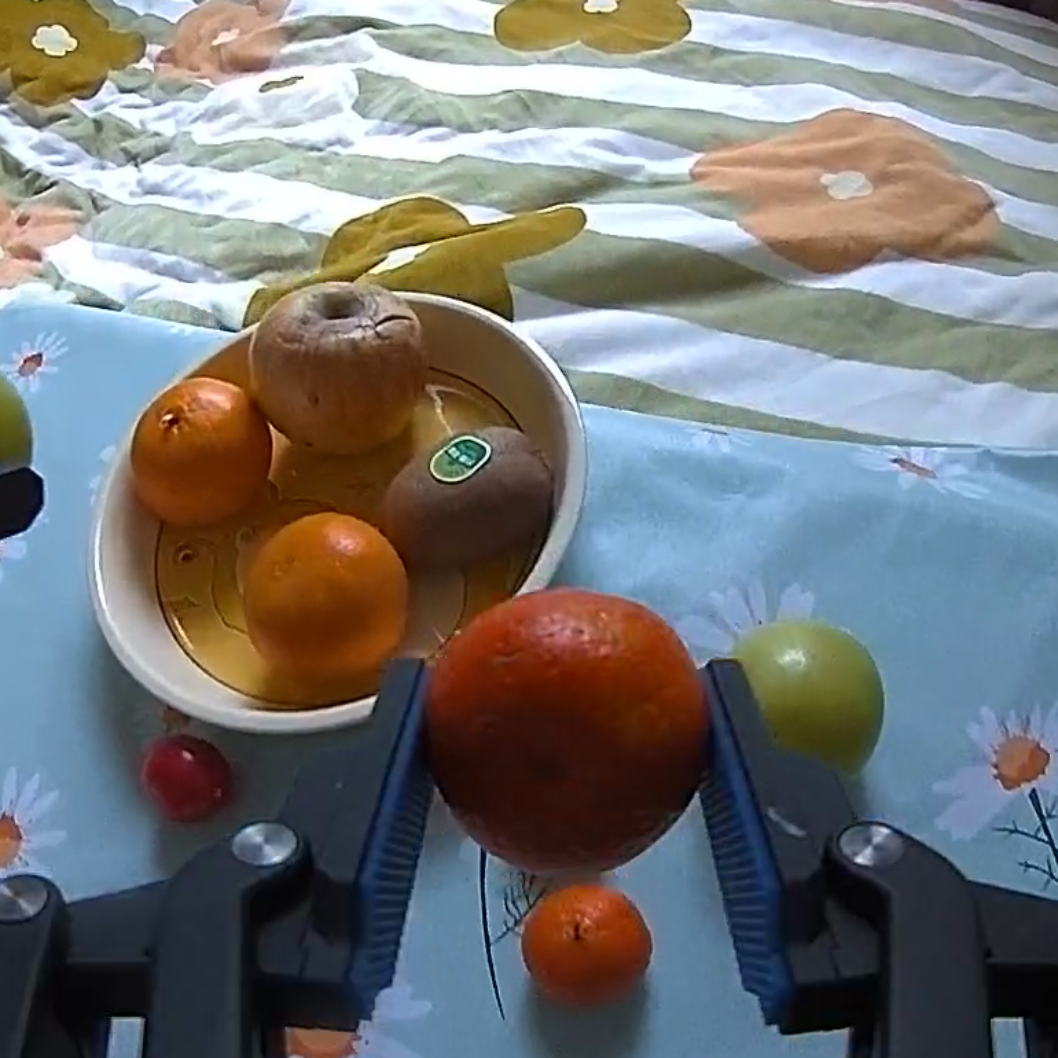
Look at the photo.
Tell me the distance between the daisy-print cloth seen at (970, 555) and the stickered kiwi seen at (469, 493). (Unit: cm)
19.0cm
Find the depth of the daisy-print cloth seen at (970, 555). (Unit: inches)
11.7in
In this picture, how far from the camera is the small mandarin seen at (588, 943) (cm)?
20.6cm
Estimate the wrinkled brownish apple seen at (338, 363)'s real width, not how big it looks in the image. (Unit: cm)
6.9cm
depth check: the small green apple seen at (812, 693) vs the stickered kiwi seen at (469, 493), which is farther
the stickered kiwi
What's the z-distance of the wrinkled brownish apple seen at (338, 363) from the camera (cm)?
30.0cm
